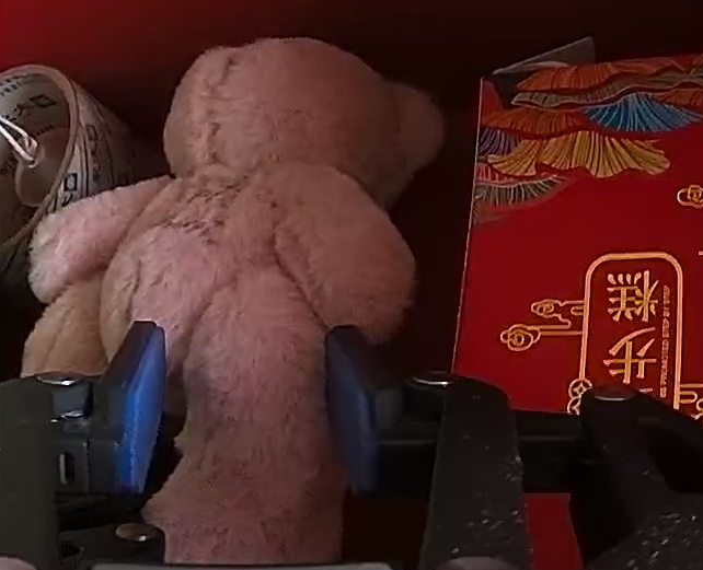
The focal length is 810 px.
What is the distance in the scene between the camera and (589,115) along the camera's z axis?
0.641 feet

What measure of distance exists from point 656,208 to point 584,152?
0.078 ft

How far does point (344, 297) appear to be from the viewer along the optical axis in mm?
165

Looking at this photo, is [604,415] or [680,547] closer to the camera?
[680,547]

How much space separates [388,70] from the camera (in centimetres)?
23.1

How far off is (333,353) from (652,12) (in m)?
0.13

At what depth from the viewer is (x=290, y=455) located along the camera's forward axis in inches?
5.99

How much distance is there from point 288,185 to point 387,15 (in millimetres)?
62

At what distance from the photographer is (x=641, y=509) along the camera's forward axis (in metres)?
0.07

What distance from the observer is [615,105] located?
0.19 m

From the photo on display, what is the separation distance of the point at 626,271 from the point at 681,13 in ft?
0.23

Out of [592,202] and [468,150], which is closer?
[592,202]

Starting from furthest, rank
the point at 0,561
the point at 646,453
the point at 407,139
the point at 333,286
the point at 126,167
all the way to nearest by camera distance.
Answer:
1. the point at 126,167
2. the point at 407,139
3. the point at 333,286
4. the point at 646,453
5. the point at 0,561

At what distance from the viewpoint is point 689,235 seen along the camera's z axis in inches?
6.89

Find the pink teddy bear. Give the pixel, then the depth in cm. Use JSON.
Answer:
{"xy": [255, 220], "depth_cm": 17.6}

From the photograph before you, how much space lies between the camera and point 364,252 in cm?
17.0

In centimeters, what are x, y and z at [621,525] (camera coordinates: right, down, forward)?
(2.6, 2.4, 7.3)

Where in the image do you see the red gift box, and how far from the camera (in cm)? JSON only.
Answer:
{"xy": [626, 253], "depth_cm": 18.0}

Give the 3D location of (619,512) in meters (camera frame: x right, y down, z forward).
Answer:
(0.026, 0.022, 0.074)
